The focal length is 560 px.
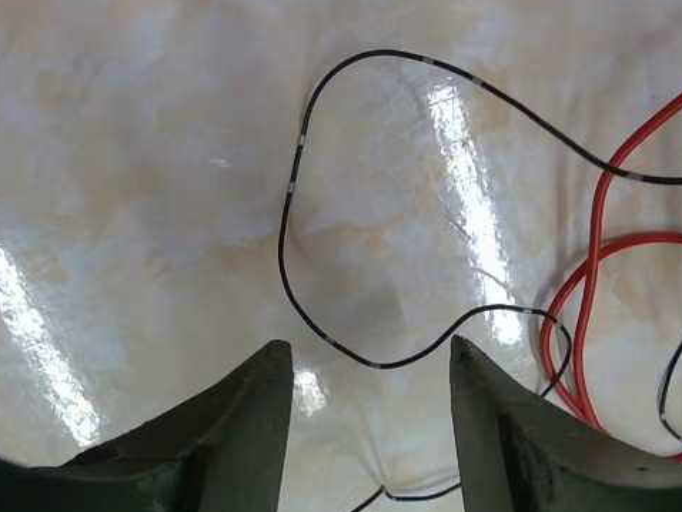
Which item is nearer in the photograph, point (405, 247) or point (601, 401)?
point (405, 247)

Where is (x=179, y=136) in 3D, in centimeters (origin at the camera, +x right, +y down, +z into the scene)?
(-4.4, -3.3, 15.5)

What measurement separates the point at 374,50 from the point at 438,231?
55 millimetres

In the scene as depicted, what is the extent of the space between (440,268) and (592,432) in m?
0.093

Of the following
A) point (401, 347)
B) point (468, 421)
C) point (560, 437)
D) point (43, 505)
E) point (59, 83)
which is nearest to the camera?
point (43, 505)

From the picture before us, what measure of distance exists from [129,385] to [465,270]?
0.358 feet

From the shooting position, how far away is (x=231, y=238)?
0.536 ft

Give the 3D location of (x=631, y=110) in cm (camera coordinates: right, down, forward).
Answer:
(8.9, -4.5, 16.8)

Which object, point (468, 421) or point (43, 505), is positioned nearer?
point (43, 505)

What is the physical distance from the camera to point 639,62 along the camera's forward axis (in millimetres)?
165

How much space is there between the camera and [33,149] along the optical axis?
15.2cm

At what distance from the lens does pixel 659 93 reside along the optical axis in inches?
6.62

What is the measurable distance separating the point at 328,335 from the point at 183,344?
44 millimetres

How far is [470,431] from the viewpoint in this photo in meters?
0.113

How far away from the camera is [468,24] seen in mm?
158

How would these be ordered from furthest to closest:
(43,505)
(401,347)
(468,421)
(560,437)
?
(401,347), (468,421), (560,437), (43,505)

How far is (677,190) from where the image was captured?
0.577ft

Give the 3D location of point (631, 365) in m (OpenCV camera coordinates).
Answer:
(0.102, 0.038, 0.189)

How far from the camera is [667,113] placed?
0.166m

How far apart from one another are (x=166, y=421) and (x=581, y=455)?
0.207 ft

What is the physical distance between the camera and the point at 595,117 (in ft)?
0.550

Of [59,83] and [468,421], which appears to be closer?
[468,421]
